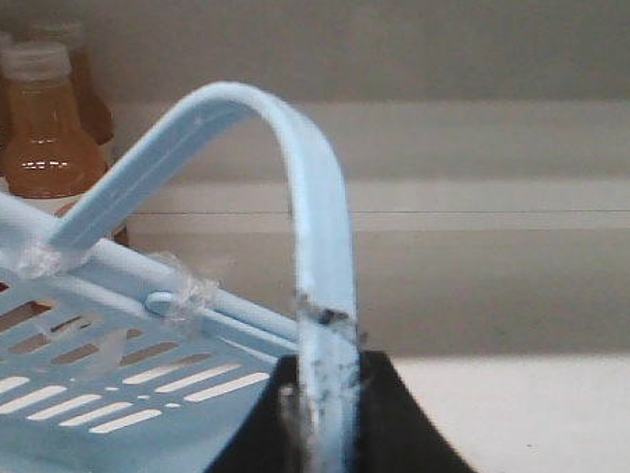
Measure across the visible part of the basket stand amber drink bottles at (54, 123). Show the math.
True size ≈ 9.1 cm
Edge pixels: (54, 42), (54, 199)
Size in pixels = 199 - 42 = 157 px
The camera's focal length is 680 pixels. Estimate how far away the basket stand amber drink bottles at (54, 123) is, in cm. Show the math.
Distance = focal length × true size / size in pixels = 680 × 9.1 / 157 = 39.4 cm
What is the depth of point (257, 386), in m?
0.256
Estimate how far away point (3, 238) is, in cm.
15.9
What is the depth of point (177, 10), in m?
0.540
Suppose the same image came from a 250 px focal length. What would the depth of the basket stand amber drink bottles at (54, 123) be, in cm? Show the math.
Distance = focal length × true size / size in pixels = 250 × 9.1 / 157 = 14.5 cm
